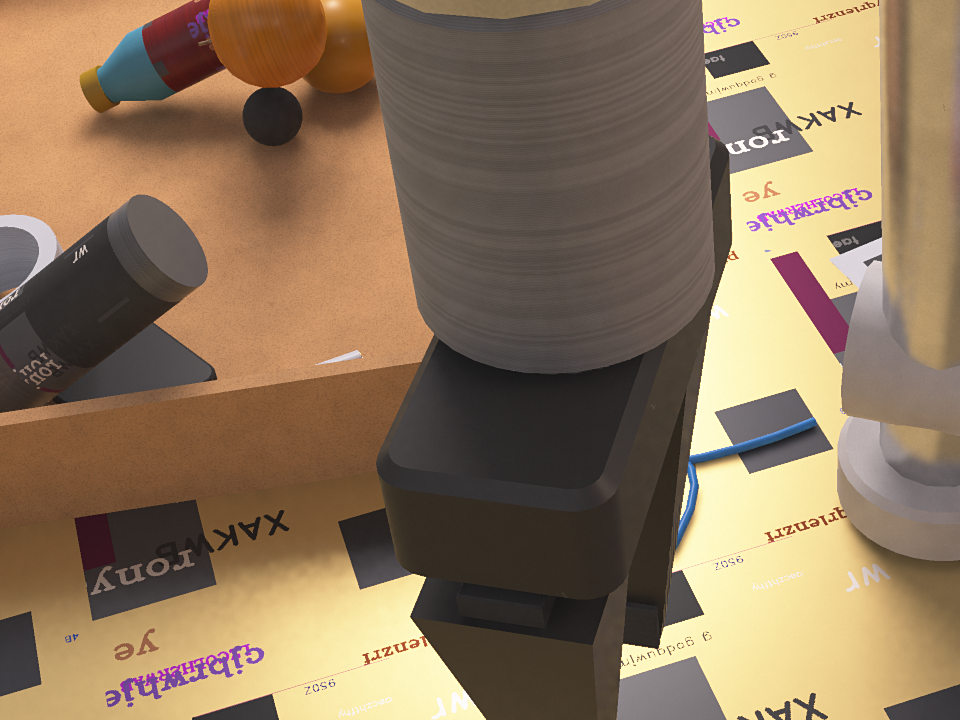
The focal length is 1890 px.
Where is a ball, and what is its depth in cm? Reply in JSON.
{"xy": [272, 116], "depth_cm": 123.6}
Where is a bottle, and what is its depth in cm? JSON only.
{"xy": [155, 60], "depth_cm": 126.5}
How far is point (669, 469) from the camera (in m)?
0.425
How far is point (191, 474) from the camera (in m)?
1.019
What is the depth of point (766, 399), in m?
1.038
